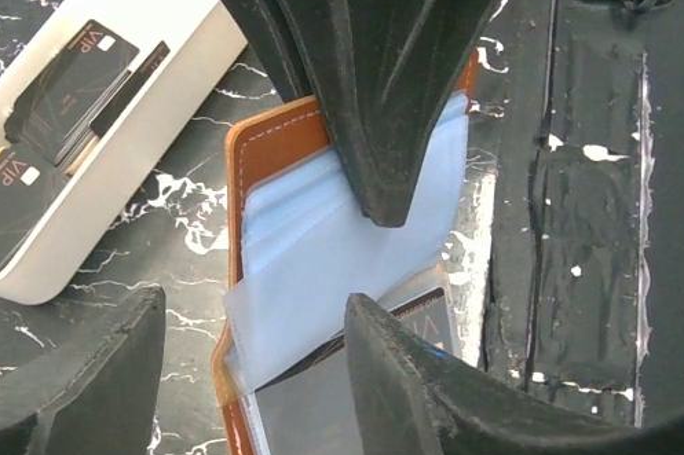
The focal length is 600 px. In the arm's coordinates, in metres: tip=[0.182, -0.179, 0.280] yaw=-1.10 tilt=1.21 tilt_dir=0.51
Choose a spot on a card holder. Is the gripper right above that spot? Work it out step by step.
Card holder: at (277, 139)
Where the gripper would land: (255, 313)
Offset right in the image: about 0.009 m
Offset up in the image: about 0.037 m
Image right, in the arm's axes = (cos(yaw), sin(yaw)) = (cos(-1.10), sin(-1.10)) = (0.454, -0.891)
Image up, in the arm's axes = (-sin(yaw), cos(yaw)) = (0.891, 0.454)
Move = offset right * image right + offset up * image up = 0.009 * (0.454, -0.891) + 0.037 * (0.891, 0.454) = (0.037, 0.009) m
Target = tip + move = (0.182, -0.179) + (0.037, 0.009) = (0.219, -0.170) m
Distance to move = sqrt(0.037^2 + 0.009^2) = 0.038 m
Lined up (within 0.02 m)? 0.038 >= 0.02, so no
